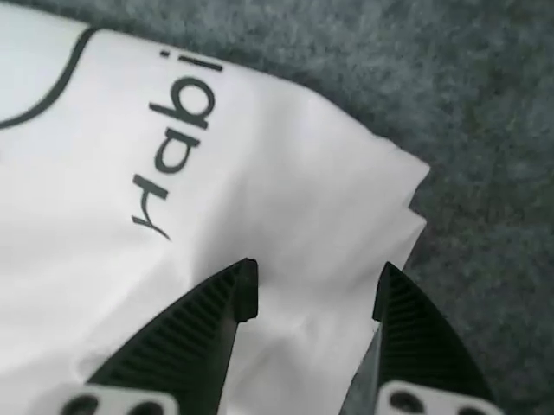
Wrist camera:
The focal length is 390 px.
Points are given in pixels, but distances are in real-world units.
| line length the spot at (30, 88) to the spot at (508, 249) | 15.6 centimetres |
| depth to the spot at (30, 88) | 10.8 centimetres |
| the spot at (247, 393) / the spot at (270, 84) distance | 9.9 centimetres |
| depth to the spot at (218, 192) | 11.3 centimetres |
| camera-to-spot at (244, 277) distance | 11.5 centimetres |
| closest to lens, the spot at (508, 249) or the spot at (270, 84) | the spot at (270, 84) |
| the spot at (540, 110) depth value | 12.2 centimetres |
